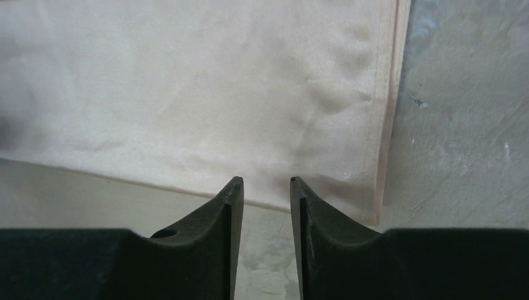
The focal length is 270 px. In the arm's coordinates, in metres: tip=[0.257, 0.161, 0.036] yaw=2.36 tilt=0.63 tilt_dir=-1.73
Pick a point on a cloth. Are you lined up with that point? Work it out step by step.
Cloth: pixel (171, 95)
Where the gripper would land if it went straight down: (285, 161)
Error right in the image ~ -0.083 m
Error up in the image ~ 0.038 m
Image right, in the arm's axes = (cos(yaw), sin(yaw)) = (cos(2.36), sin(2.36)) = (-0.710, 0.704)
Image up, in the arm's axes = (-sin(yaw), cos(yaw)) = (-0.704, -0.710)
Move = error right * image right + error up * image up = -0.083 * (-0.710, 0.704) + 0.038 * (-0.704, -0.710) = (0.032, -0.085) m
New position = tip + move = (0.257, 0.161) + (0.032, -0.085) = (0.289, 0.076) m
Distance to move = sqrt(0.032**2 + (-0.085)**2) = 0.091 m
Lined up (within 0.02 m)? 0.091 >= 0.02, so no
